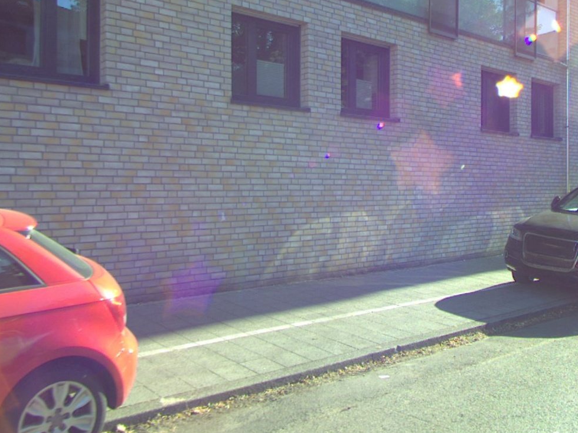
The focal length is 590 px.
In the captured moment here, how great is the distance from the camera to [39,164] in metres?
6.14

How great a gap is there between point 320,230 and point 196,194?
2270 millimetres

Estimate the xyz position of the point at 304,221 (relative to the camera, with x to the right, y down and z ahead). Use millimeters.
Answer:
(232, 70, 8711)

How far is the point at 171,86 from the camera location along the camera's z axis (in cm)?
710

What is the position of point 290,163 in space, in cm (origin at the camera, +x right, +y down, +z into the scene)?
(2, -75, 843)

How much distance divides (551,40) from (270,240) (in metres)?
9.25

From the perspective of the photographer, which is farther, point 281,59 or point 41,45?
point 281,59

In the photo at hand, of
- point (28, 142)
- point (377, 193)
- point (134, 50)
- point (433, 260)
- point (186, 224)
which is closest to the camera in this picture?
point (28, 142)

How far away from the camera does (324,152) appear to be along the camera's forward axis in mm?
8924

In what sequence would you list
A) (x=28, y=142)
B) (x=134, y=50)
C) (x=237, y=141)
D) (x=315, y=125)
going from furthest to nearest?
(x=315, y=125), (x=237, y=141), (x=134, y=50), (x=28, y=142)

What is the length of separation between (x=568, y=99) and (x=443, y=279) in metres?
7.49

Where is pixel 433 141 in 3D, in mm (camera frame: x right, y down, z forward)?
(2608, -1305, 10665)

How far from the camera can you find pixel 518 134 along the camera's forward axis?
1258 centimetres

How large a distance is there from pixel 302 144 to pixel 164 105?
92.0 inches

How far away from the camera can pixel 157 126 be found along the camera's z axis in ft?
23.0

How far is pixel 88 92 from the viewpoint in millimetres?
6436

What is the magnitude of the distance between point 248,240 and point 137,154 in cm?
200

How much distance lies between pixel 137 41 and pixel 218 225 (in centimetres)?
244

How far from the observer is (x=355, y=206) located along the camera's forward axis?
9401 millimetres

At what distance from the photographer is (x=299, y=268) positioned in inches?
340

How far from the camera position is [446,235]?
1104 cm

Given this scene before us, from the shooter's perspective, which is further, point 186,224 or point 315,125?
point 315,125

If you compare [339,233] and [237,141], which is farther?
[339,233]
